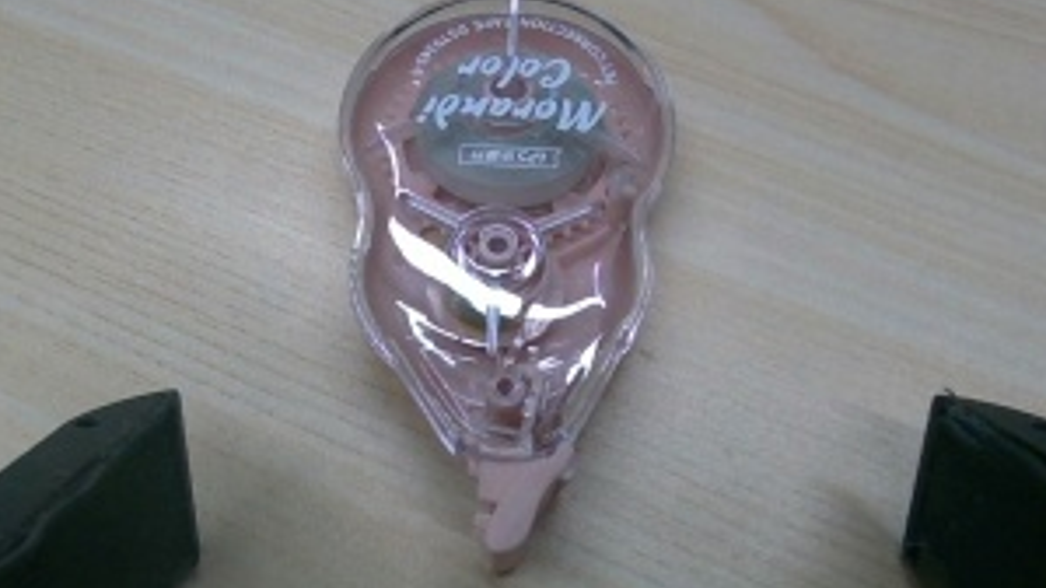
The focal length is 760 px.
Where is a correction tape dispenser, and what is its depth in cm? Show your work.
Position in the image: (505, 120)
Opposite edges: (355, 258), (646, 300)
Size in pixels = sqrt((646 - 355)**2 + (300 - 258)**2) = 294 px
Real size ~ 4.2 cm
Distance = focal length * real size / size in pixels = 760 * 4.2 / 294 = 10.9 cm
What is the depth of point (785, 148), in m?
0.131
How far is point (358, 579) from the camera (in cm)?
9.9
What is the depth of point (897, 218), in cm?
12.5
